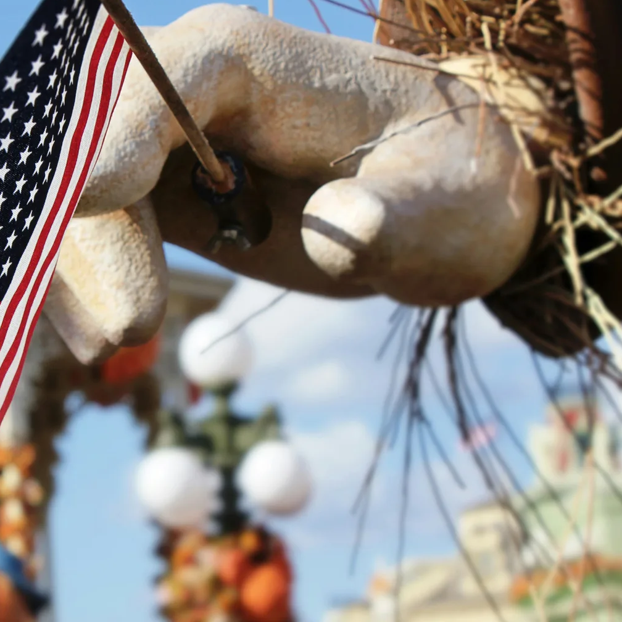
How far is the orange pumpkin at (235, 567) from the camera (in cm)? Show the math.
Endpoints: (233, 548), (232, 586)
True span ≈ 15.4 cm
Span in pixels = √((233 - 232)² + (586 - 548)²) = 38 px
Focal length ≈ 1710 px
Distance from the camera = focal length · true span / span in pixels = 1710 · 15.4 / 38 = 693.0 cm
